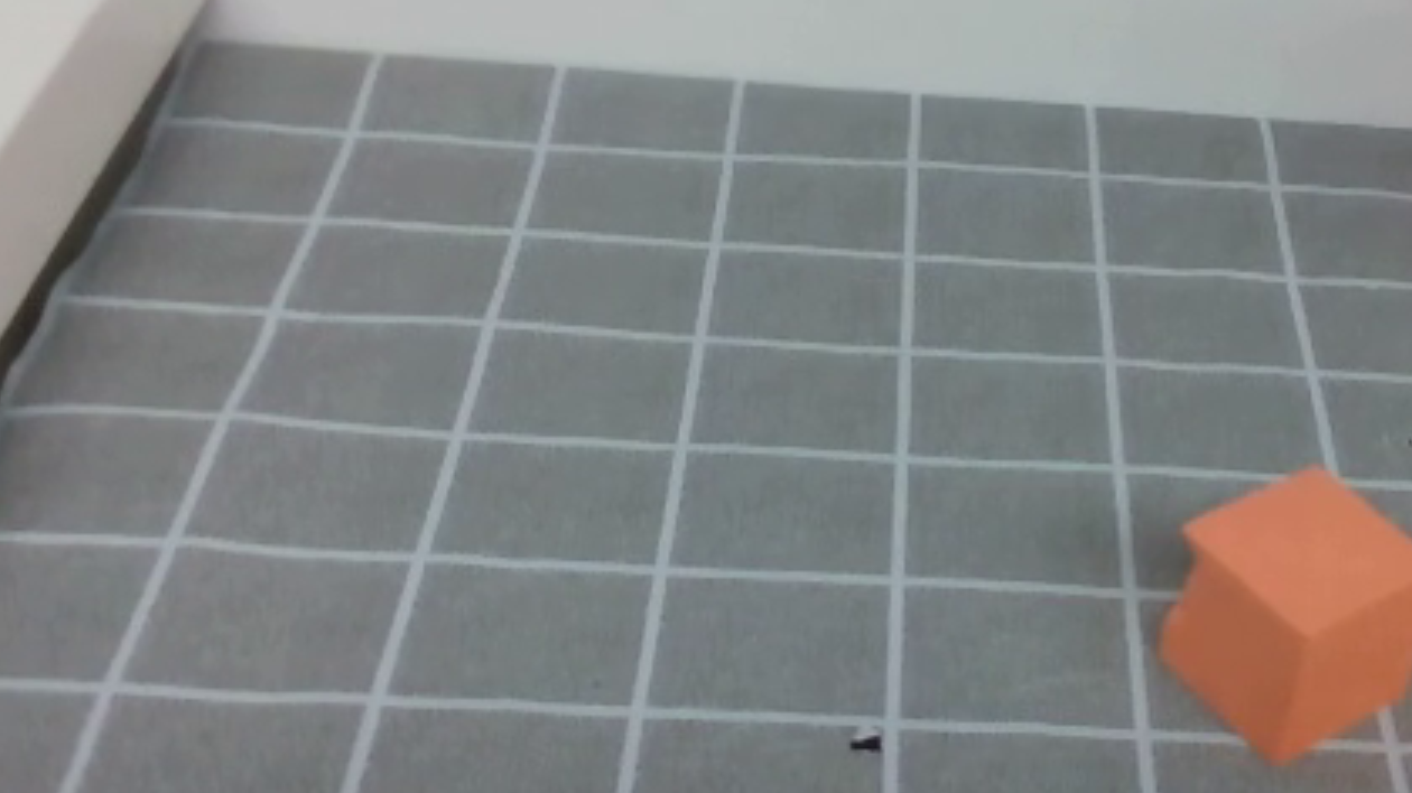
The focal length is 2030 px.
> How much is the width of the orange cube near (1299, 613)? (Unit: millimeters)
I'd say 57 millimeters.
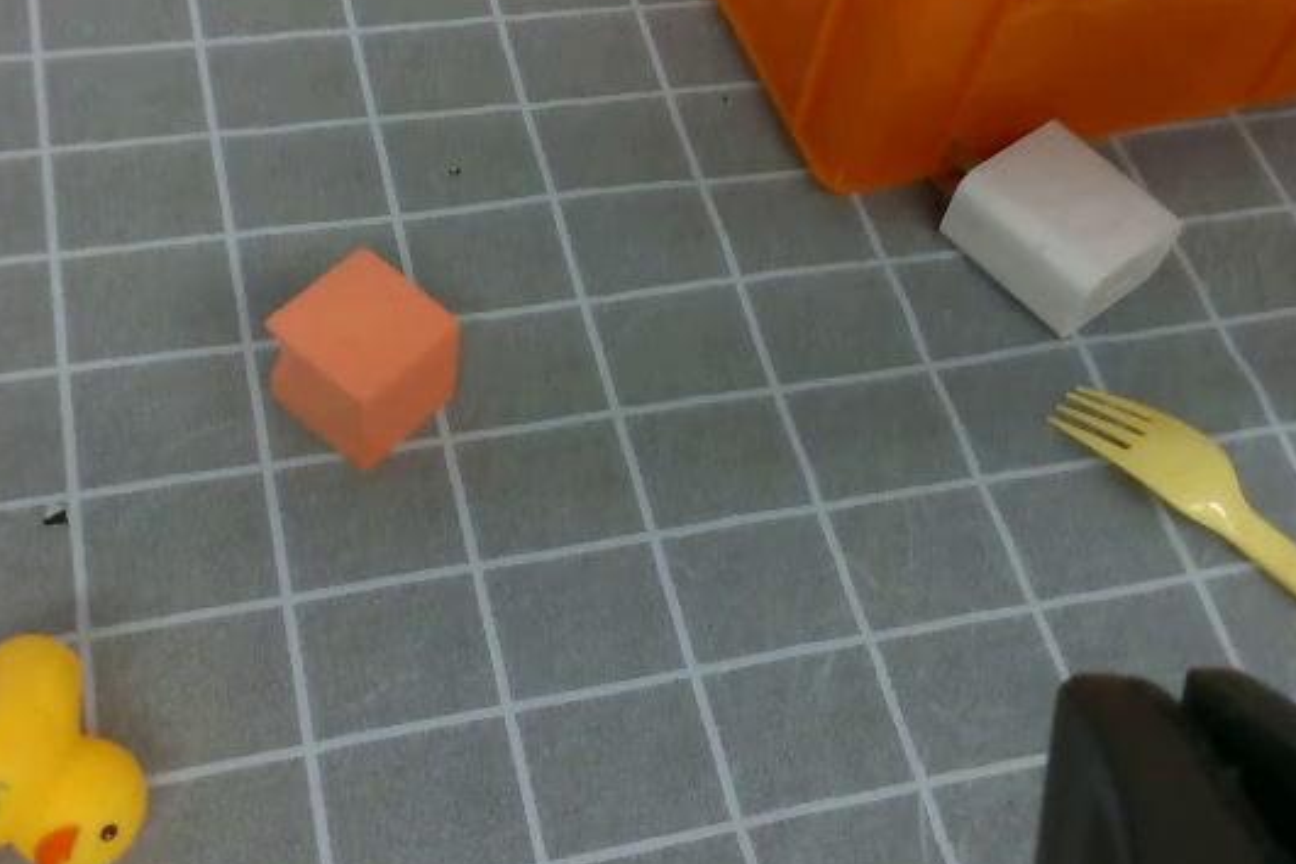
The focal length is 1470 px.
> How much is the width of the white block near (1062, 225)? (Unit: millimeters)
I'd say 62 millimeters.
